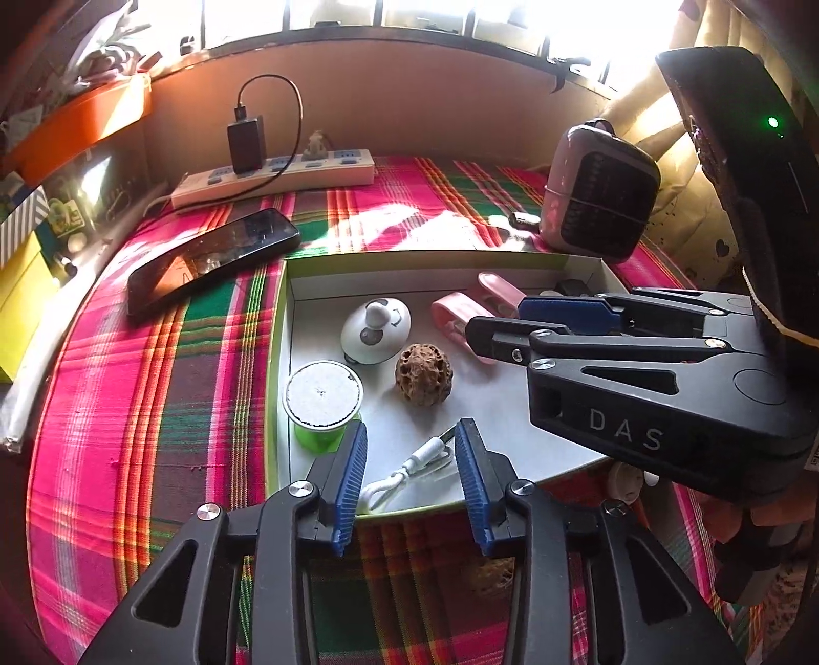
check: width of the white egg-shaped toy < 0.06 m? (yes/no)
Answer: Yes.
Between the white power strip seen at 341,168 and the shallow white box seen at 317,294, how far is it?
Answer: About 0.202 m.
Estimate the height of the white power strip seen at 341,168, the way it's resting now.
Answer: About 0.028 m.
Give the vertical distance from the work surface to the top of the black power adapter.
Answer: About 0.099 m.
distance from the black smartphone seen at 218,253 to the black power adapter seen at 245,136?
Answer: About 0.174 m.
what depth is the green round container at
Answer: About 0.124 m.
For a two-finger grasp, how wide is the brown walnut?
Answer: About 0.028 m.
